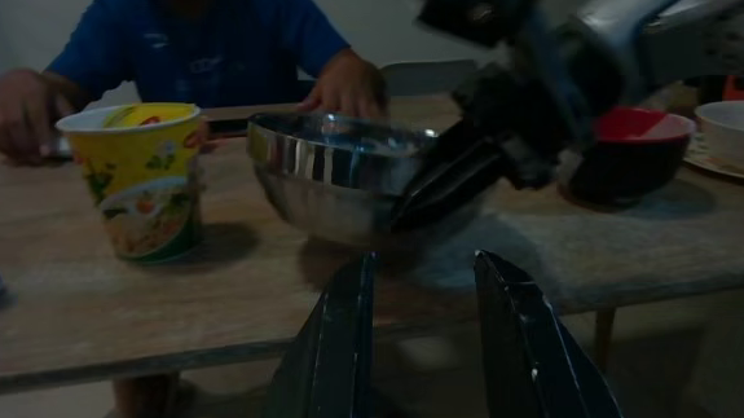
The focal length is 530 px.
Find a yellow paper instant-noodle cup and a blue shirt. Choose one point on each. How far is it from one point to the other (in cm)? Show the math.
Yellow paper instant-noodle cup: pixel (136, 152), depth ≈ 31.5 cm
Blue shirt: pixel (233, 57), depth ≈ 89.2 cm
Gap across the image ≈ 26.2 cm
Depth gap = 89.2 − 31.5 = 57.7 cm
Distance = √(gap across the image² + depth gap²) = √(26.2² + 57.7²) = 63.4 cm
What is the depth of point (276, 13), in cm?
88.6
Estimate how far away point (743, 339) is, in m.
0.964
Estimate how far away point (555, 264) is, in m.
0.360
